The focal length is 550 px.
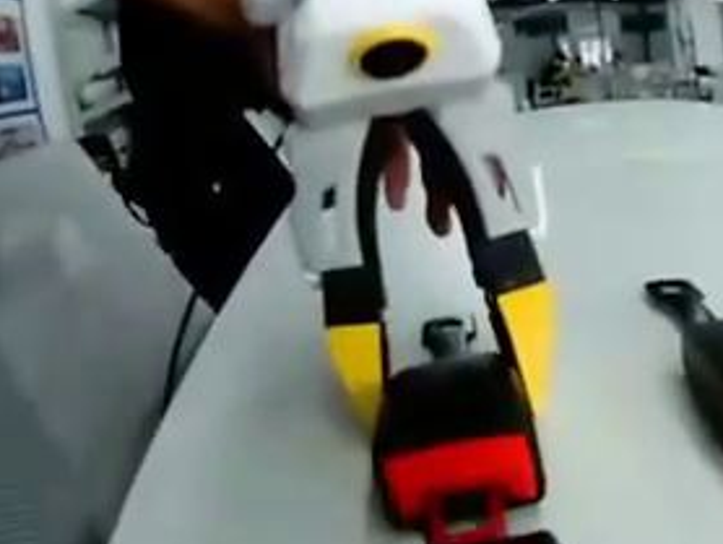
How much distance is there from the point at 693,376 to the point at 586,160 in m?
0.57

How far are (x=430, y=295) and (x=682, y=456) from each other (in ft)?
0.67

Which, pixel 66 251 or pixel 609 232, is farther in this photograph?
pixel 609 232

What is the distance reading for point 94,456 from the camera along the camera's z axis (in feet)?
0.83

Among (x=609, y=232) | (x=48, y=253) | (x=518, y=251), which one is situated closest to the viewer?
(x=518, y=251)

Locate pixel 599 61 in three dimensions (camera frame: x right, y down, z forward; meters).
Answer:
(2.547, -2.588, 5.645)

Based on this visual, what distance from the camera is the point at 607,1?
18.086 ft

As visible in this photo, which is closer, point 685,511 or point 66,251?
point 685,511

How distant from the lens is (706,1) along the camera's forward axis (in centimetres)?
480.3

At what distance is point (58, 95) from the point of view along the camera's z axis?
7.285 feet

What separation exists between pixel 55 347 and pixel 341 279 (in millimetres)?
179

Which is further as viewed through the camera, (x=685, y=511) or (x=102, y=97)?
(x=102, y=97)

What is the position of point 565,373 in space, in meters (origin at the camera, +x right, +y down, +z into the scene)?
(0.088, 0.042, 0.222)

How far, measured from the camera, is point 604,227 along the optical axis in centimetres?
39.5

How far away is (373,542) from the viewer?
16.0cm

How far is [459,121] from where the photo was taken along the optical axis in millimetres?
199

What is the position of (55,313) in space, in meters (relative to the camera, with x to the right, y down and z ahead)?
(-0.178, 0.012, 0.284)

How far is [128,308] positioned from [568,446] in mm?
293

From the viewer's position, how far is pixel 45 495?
0.687 feet

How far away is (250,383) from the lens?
0.29 metres

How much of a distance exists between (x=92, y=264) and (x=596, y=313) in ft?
1.03

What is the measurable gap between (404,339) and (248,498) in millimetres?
126

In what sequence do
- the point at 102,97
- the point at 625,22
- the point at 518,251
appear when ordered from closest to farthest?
the point at 518,251 → the point at 102,97 → the point at 625,22
